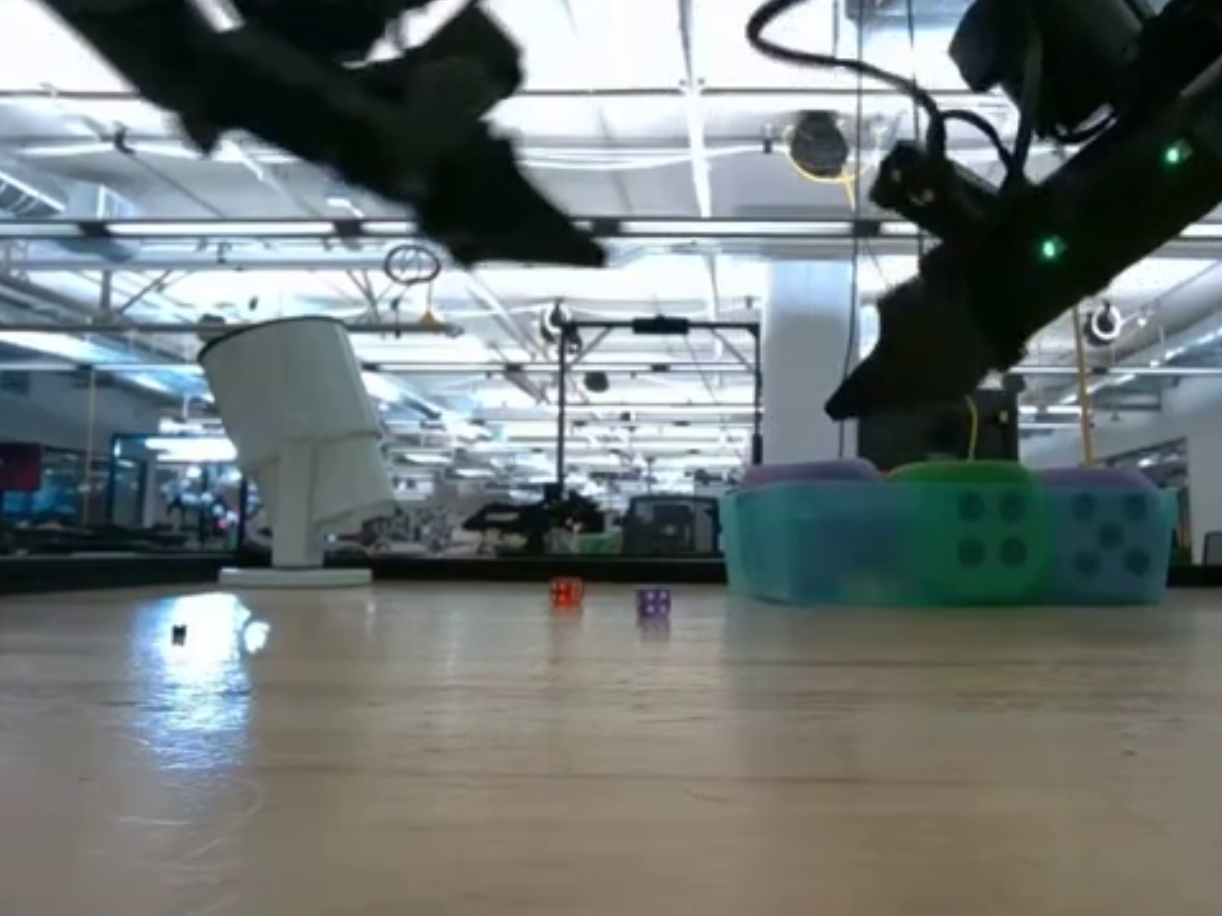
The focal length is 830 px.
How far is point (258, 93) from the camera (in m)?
0.400
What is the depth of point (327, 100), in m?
0.402
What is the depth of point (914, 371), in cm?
34.2
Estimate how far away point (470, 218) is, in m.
0.405
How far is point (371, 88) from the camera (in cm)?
40.8
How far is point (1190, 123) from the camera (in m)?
0.330
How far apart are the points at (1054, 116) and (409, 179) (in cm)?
28.7
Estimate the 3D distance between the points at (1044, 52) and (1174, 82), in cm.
6.5
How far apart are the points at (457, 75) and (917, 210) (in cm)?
20.5
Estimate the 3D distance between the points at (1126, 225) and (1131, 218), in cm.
0.4
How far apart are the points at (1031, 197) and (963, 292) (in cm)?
4.9
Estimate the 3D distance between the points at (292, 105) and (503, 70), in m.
0.104
